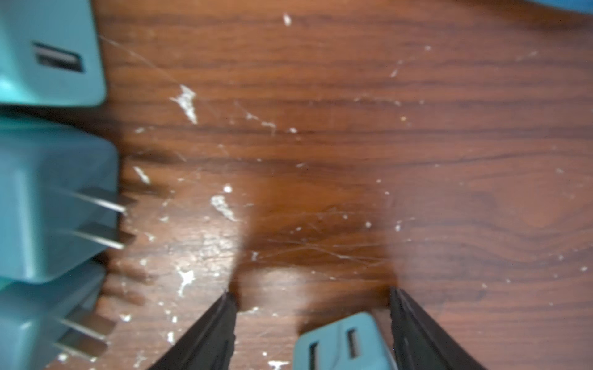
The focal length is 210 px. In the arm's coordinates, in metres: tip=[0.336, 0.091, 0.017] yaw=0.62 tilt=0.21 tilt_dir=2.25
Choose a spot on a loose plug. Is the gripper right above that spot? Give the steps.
Loose plug: pixel (344, 342)
Spot straight below the gripper: (304, 298)
Gap right in the image ~ 0.017 m
Gap up in the image ~ -0.011 m
Image right, in the arm's axes = (cos(yaw), sin(yaw)) = (cos(0.62), sin(0.62)) = (0.814, 0.581)
Image up, in the arm's axes = (-sin(yaw), cos(yaw)) = (-0.581, 0.814)
Move = gap right * image right + gap up * image up = 0.017 * (0.814, 0.581) + (-0.011) * (-0.581, 0.814) = (0.020, 0.001) m
New position = tip + move = (0.336, 0.091) + (0.020, 0.001) = (0.356, 0.092) m
Distance to move = sqrt(0.020**2 + 0.001**2) = 0.02002 m
Lined up (within 0.02 m)? 0.02002 >= 0.02, so no
